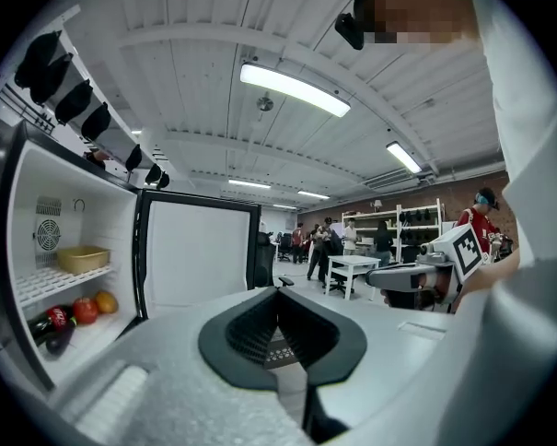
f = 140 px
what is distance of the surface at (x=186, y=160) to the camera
3222 millimeters.
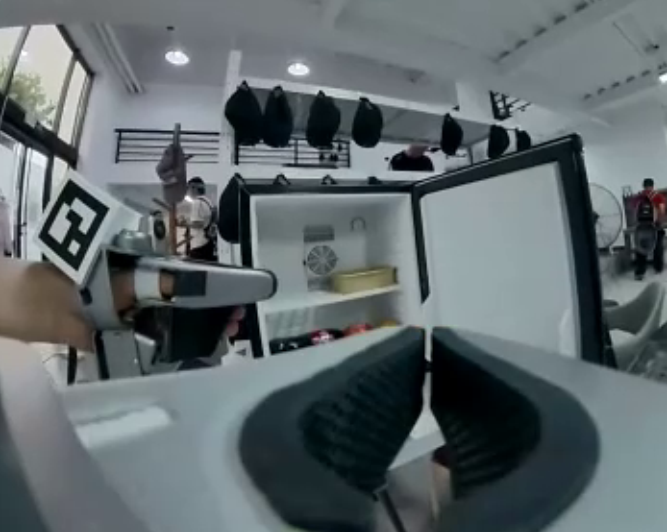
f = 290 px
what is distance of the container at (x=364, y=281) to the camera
764 millimeters.
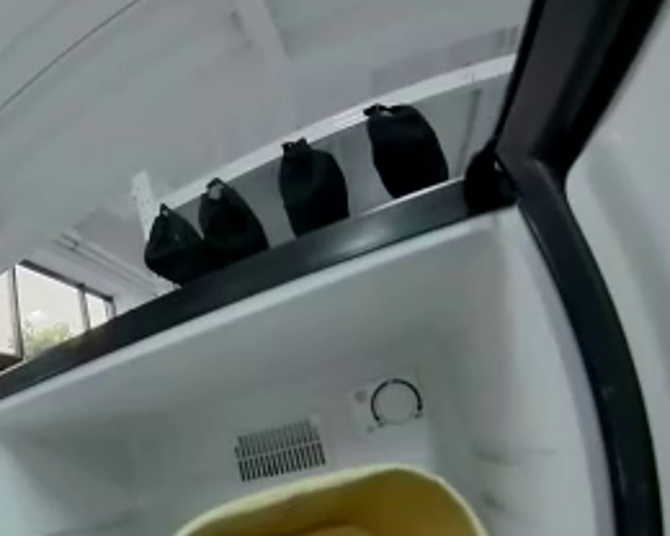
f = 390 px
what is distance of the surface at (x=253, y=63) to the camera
1944 millimeters.
